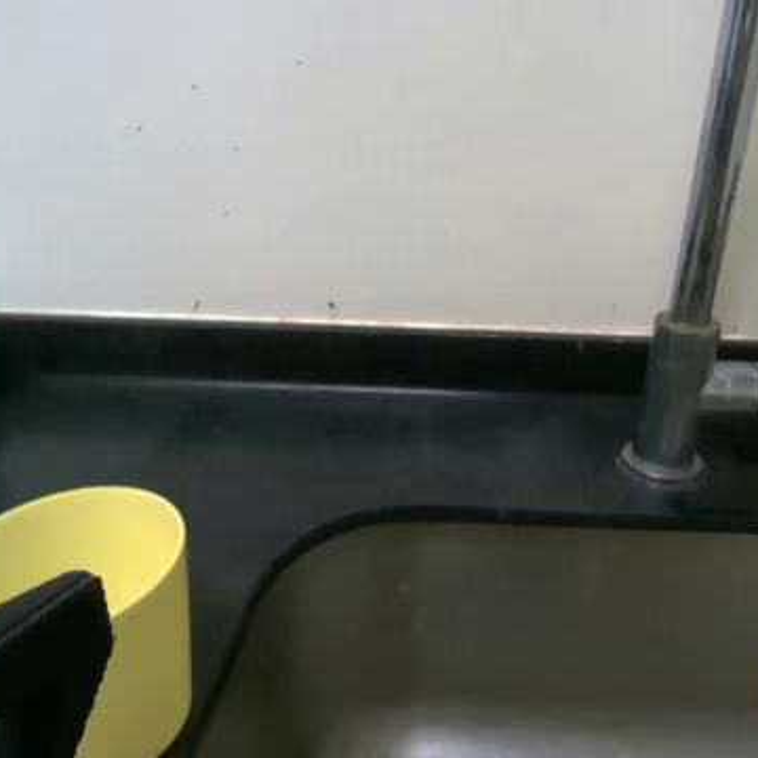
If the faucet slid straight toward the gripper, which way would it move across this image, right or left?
Left.

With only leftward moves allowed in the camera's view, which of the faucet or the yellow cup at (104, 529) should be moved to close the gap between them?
The faucet.

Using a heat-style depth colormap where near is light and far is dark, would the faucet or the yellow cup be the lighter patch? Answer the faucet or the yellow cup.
The yellow cup.

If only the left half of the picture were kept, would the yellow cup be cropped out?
No.

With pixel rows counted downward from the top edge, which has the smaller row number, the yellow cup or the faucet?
The faucet.

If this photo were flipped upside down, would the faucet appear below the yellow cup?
Yes.

